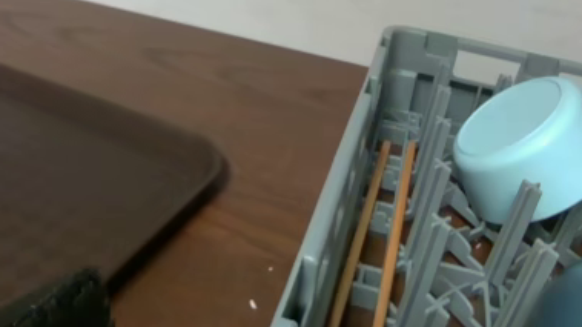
viewer distance to the brown serving tray at <28, 183>: 35.1 centimetres
gripper lateral delta to the small light-blue bowl at <539, 137>: 12.0 centimetres right
sideways alignment to the brown serving tray at <28, 183>: 22.4 centimetres left
the small light-blue bowl at <539, 137> distance along gripper axis: 20.6 centimetres
